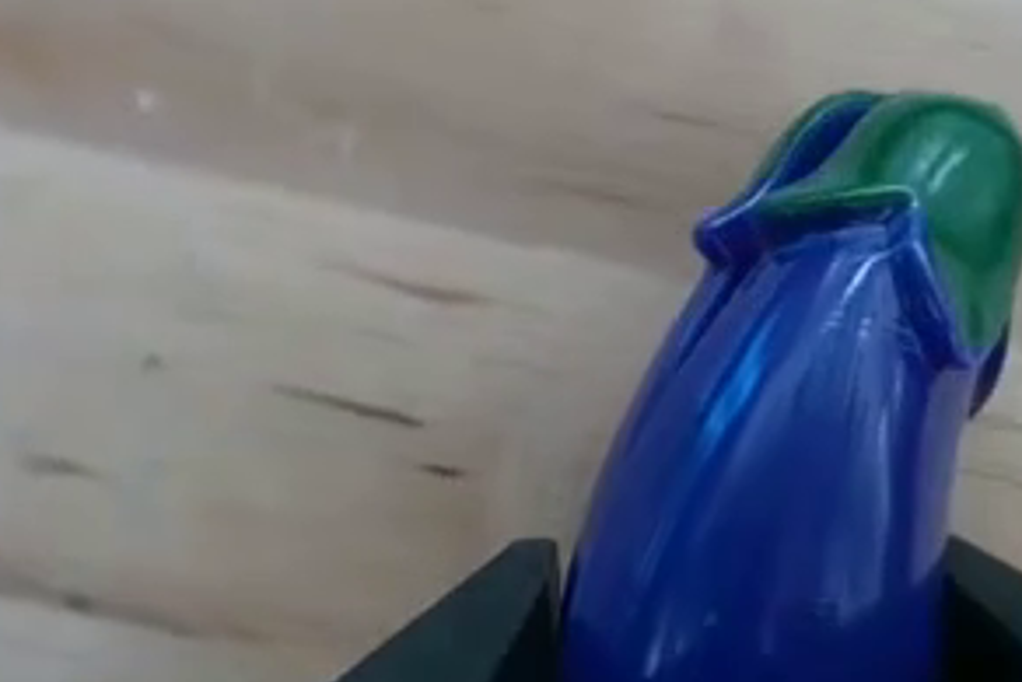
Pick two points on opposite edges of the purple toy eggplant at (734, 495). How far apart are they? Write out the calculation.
Actual size ≈ 2.7 cm
Edge pixels: (603, 471), (944, 535)
Size in pixels = sqrt((944 - 603)^2 + (535 - 471)^2) = 347 px
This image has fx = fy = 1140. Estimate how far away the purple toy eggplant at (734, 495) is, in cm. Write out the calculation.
Depth = focal length * actual size / size in pixels = 1140 * 2.7 / 347 = 8.9 cm
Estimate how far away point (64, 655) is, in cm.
11.3
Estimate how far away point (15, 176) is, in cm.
11.7
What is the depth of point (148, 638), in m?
0.114
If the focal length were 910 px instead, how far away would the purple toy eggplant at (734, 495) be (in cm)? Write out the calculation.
Depth = focal length * actual size / size in pixels = 910 * 2.7 / 347 = 7.1 cm
